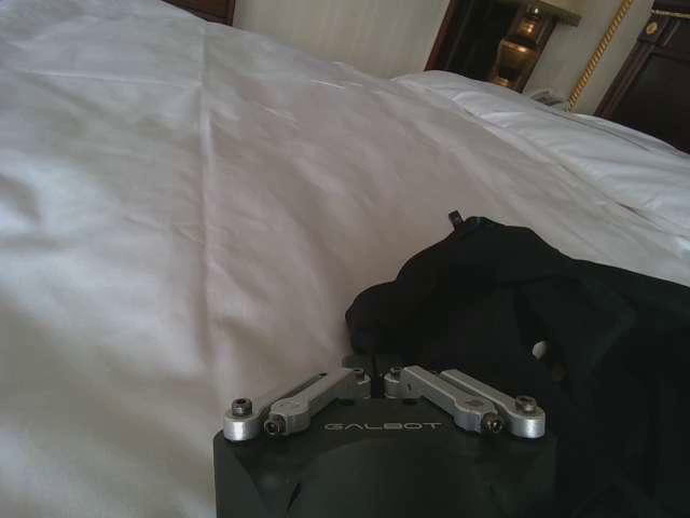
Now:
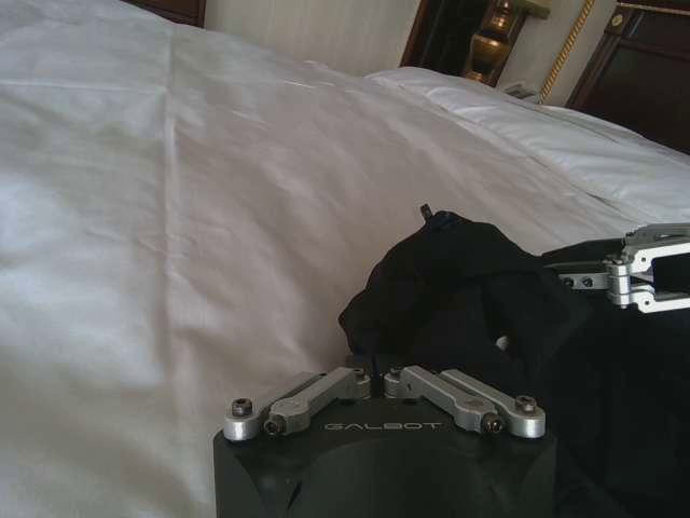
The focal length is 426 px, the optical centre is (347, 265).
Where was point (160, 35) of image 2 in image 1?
[193, 32]
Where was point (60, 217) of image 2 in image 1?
[102, 203]
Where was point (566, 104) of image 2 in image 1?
[595, 112]
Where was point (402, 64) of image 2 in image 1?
[428, 67]
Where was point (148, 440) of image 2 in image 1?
[190, 429]
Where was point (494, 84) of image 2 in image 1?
[520, 90]
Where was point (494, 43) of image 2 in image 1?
[522, 49]
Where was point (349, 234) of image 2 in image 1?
[382, 233]
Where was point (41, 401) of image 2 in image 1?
[86, 384]
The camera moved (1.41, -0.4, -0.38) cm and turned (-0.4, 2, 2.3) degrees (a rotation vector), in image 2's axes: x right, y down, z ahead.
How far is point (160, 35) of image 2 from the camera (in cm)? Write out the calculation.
Same point in image 1: (193, 32)
Lens distortion: small
With the camera's turn undone = (193, 32) rotated by (0.4, -2, -2.3) degrees = (166, 32)
Shift in x = 166 - 160 = 6 px, too small to triangulate
Depth by eye ~ 80.9 cm
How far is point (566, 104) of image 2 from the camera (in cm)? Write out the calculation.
Same point in image 1: (595, 112)
Lens distortion: small
With the camera's turn undone = (595, 112) rotated by (0.4, -2, -2.3) degrees = (570, 102)
Shift in x = 570 - 566 = 4 px, too small to triangulate
Depth by eye ~ 200.0 cm
